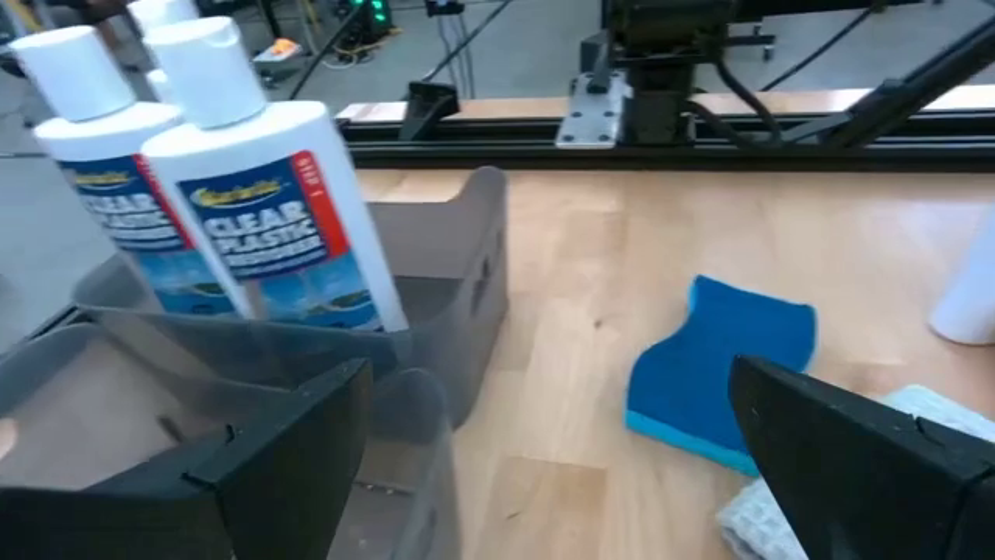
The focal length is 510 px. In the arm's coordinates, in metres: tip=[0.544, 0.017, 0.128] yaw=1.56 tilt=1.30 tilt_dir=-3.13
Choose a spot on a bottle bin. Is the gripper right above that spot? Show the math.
Bottle bin: pixel (467, 288)
Spot straight below the gripper: below the picture
Offset right in the picture ≈ -0.030 m
Offset up in the picture ≈ 0.099 m
Picture right, in the arm's axes = (cos(yaw), sin(yaw)) = (cos(1.56), sin(1.56)) = (0.011, 1.000)
Picture up, in the arm's axes = (-sin(yaw), cos(yaw)) = (-1.000, 0.011)
Move = offset right × picture right + offset up × picture up = -0.030 × (0.011, 1.000) + 0.099 × (-1.000, 0.011) = (-0.099, -0.029) m
New position = tip + move = (0.544, 0.017) + (-0.099, -0.029) = (0.445, -0.012) m
Length of the move = √((-0.099)² + (-0.029)²) = 0.103 m
Lined up (within 0.02 m)? 0.103 ≥ 0.02, so no
